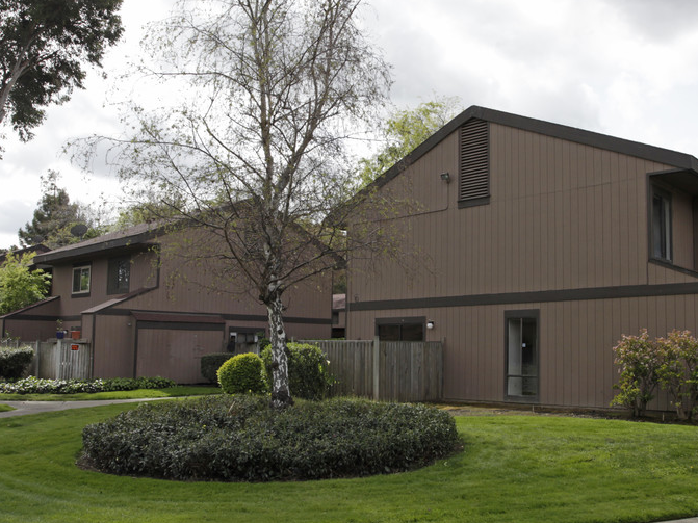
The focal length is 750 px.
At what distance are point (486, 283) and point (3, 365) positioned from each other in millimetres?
16098

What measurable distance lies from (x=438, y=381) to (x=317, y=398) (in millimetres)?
3713

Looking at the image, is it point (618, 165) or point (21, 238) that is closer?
point (618, 165)

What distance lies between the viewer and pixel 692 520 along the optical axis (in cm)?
684

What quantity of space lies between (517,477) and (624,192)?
936 centimetres

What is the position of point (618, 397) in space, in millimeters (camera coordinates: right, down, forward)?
(5262, 2656, 14470)

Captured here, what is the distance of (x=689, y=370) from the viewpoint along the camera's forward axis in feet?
45.8

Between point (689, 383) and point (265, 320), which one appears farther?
point (265, 320)

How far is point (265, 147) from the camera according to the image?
10835mm

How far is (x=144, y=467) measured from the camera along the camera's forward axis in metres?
8.71

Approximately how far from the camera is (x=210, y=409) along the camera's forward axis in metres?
10.7

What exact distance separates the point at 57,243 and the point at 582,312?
1580 inches

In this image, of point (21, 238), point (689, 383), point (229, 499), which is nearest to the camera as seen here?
point (229, 499)

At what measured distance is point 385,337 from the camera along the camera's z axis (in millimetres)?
20365

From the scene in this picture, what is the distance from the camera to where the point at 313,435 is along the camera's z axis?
9077 millimetres

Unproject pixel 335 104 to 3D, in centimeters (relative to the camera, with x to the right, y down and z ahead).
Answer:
(-20, -231, 1091)

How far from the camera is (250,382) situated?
17929 mm

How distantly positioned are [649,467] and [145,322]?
18.6 m

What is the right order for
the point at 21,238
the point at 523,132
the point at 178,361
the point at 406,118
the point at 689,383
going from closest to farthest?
the point at 689,383, the point at 523,132, the point at 178,361, the point at 406,118, the point at 21,238

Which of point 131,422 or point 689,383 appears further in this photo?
point 689,383

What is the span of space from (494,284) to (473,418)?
548 cm

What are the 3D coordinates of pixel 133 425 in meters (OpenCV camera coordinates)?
(-2.80, 2.14, 9.84)

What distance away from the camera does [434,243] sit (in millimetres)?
19393
